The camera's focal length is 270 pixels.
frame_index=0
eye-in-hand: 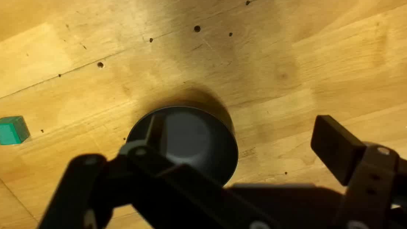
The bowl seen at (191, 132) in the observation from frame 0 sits 45.5cm from the camera.
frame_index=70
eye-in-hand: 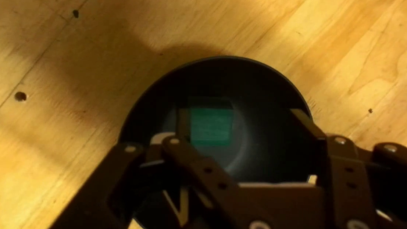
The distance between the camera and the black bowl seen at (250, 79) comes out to 25.0cm.
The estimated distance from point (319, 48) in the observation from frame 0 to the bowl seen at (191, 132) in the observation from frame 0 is 23.4cm.
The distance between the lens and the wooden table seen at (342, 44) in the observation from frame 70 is 30.1cm.
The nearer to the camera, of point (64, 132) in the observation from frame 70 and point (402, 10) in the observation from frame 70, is point (64, 132) in the observation from frame 70.
